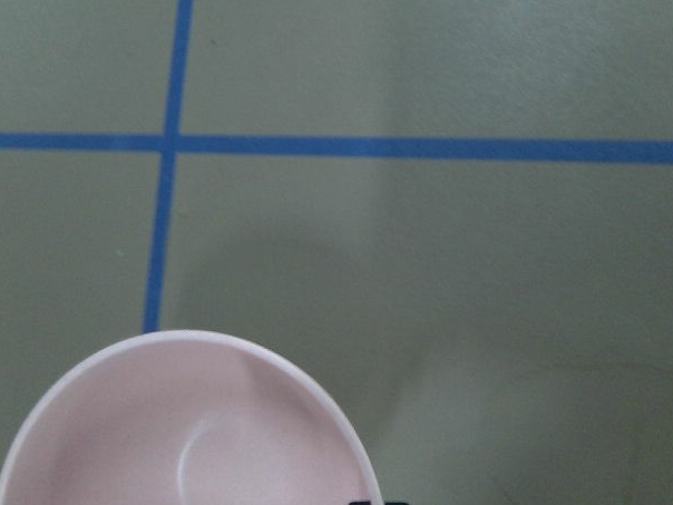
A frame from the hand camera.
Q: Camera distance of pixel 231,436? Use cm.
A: 20.9 cm
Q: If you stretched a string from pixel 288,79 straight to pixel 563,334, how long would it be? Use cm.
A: 19.3 cm
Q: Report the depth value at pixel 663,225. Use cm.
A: 22.7 cm
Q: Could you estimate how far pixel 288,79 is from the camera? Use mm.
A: 286 mm
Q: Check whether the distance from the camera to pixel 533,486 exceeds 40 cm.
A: nope
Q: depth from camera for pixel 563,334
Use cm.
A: 23.5 cm
